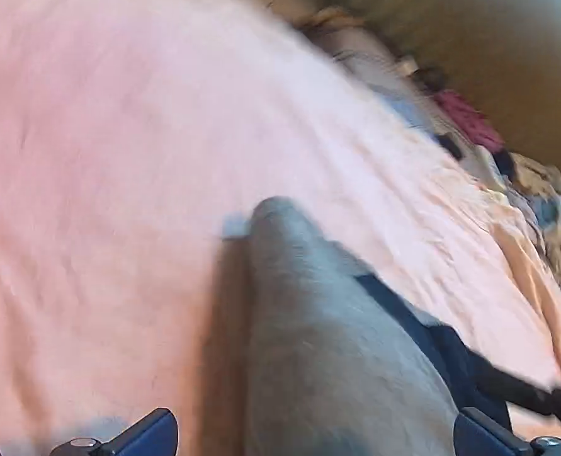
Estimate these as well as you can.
Work out how far the point at (182, 319) is from the camera's viewpoint.
1. 670 millimeters
2. 368 millimeters
3. 1218 millimeters
4. 203 millimeters
4.
Please compare the point at (210, 75) and the point at (157, 394) and say which is nearer to the camera.
1. the point at (210, 75)
2. the point at (157, 394)
2.
Which has the larger distance to the camera, the point at (191, 156) or the point at (36, 291)?
1. the point at (191, 156)
2. the point at (36, 291)
1.
depth check: the point at (186, 167) vs the point at (513, 325), which is farther
1. the point at (513, 325)
2. the point at (186, 167)
1.
Checking: how far is the point at (182, 319) from the point at (191, 156)?
1. 118 millimeters
2. 65 millimeters
1.
